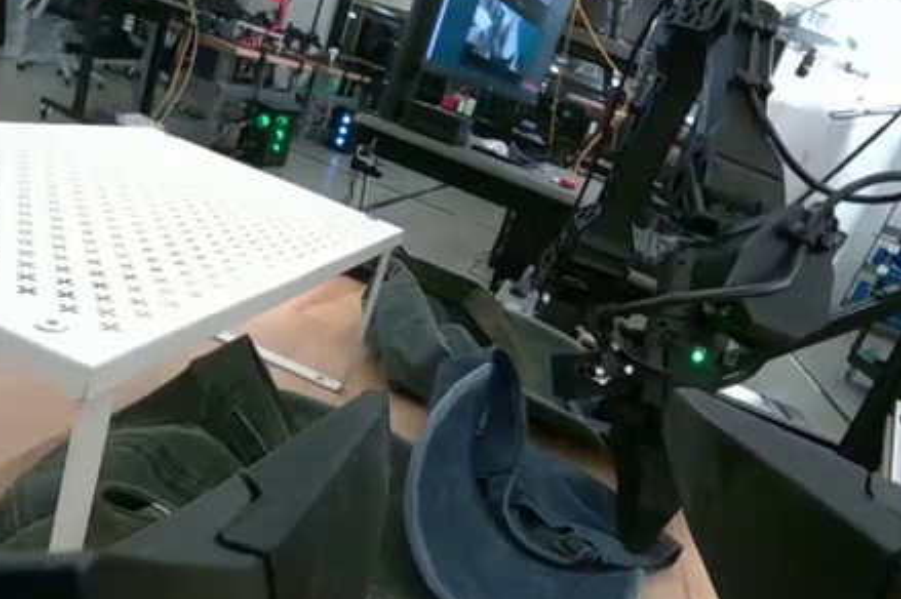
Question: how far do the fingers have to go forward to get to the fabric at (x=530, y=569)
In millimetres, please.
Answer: Along the gripper's pointing direction, the fabric at (x=530, y=569) lies ahead of the fingertips by 204 mm.

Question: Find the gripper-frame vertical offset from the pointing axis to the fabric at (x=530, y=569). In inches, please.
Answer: The up/down move of the end effector in its own frame that lines it up with the fabric at (x=530, y=569) is 8.6 in down.

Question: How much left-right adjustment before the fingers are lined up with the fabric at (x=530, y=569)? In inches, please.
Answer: The off-center distance of the fabric at (x=530, y=569) from the gripper centerline is 1.0 in to the right.

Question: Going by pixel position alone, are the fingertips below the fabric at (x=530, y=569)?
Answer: No.

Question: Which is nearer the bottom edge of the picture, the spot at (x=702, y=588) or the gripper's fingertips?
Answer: The spot at (x=702, y=588) is closer to the bottom edge than the gripper's fingertips.

